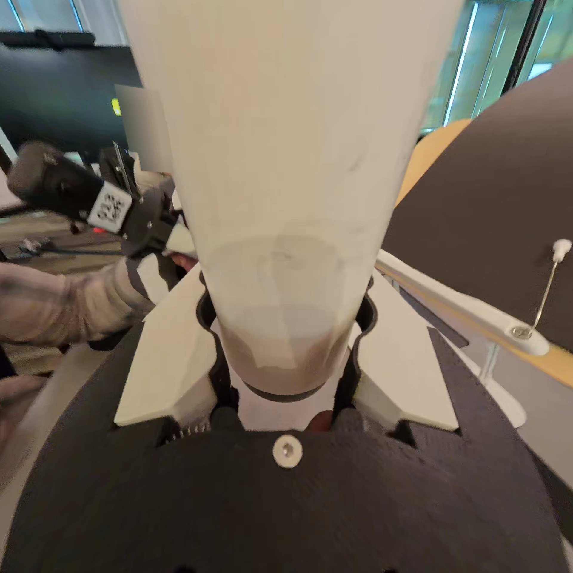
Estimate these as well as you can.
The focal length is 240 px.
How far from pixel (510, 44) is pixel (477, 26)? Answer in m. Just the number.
0.71
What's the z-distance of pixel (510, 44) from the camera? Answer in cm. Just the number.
431
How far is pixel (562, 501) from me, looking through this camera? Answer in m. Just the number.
0.24
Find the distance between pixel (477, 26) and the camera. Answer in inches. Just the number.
167
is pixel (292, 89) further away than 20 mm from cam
yes
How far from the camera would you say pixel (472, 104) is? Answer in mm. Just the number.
4865
